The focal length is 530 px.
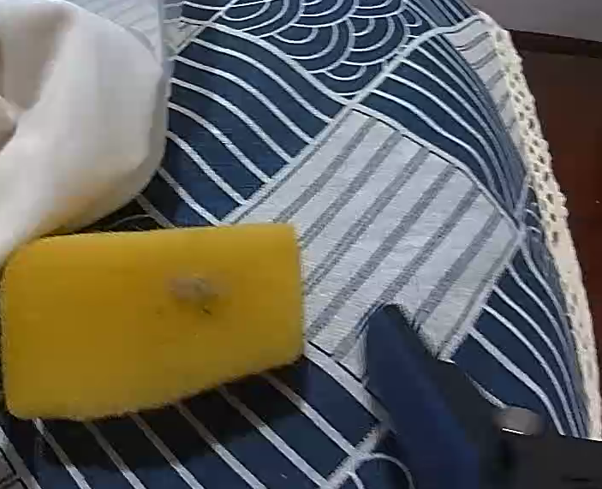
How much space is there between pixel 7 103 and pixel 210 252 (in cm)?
6.6

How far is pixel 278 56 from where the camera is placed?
18.8 cm

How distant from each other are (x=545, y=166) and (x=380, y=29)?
0.106 metres

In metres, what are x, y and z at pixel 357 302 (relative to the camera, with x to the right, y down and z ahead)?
(0.015, 0.015, 0.140)

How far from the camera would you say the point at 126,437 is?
120 millimetres

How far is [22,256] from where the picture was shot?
0.098 meters

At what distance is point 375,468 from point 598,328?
117.7cm

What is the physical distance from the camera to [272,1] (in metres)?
0.204

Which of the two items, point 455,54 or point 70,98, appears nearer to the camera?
point 70,98

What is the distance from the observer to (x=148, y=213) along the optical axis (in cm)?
15.3

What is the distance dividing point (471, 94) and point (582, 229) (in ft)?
4.180

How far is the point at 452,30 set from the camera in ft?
0.785

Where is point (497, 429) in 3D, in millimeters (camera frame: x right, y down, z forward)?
(35, 31, 82)

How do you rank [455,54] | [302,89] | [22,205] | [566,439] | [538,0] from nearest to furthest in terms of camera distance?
1. [566,439]
2. [22,205]
3. [302,89]
4. [455,54]
5. [538,0]

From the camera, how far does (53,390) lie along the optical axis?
0.098m

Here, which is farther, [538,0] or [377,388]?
[538,0]

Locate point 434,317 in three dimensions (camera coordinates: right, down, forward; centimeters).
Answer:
(3.6, 1.9, 13.7)

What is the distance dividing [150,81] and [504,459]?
4.76 inches

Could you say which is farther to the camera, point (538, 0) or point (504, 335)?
point (538, 0)

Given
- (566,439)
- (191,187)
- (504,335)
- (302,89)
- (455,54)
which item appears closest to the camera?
(566,439)

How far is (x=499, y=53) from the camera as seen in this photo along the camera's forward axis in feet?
0.855

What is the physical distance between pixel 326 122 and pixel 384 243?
0.050m

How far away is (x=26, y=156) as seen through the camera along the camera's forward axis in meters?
0.108
